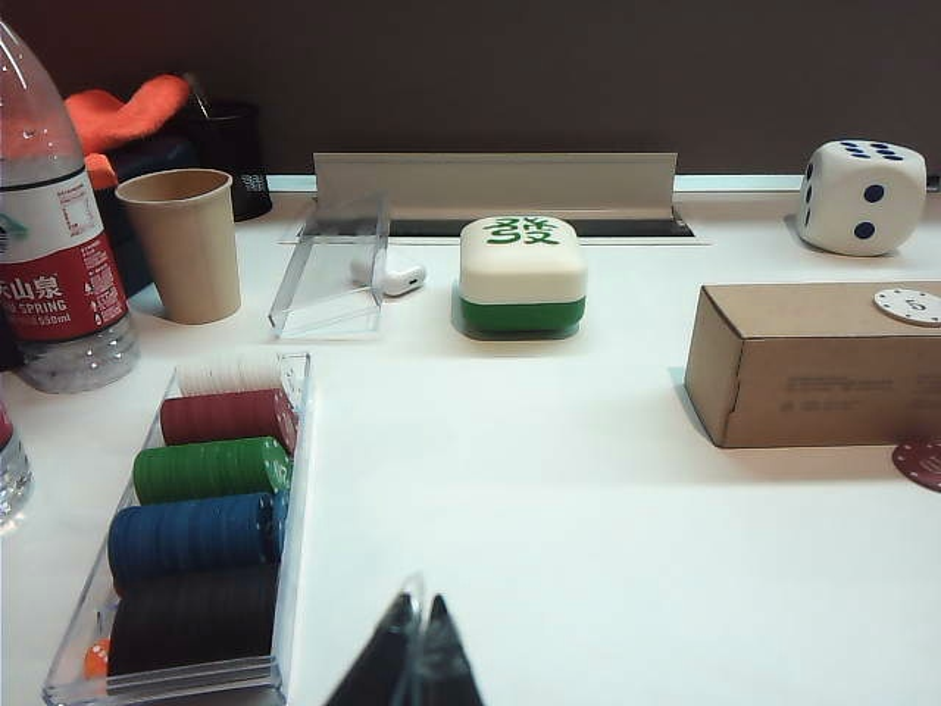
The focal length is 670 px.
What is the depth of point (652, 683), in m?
0.243
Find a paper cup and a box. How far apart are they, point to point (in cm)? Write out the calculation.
Paper cup: at (178, 209), depth: about 43.1 cm
Box: at (796, 364), depth: about 33.4 cm
Offset in the image plane: about 36.5 cm
Depth offset = 43.1 - 33.4 = 9.7 cm
Total distance = sqrt(offset in the image plane^2 + depth offset^2) = sqrt(36.5^2 + 9.7^2) = 37.8 cm
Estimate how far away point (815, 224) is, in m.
0.588
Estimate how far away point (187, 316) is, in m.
0.478
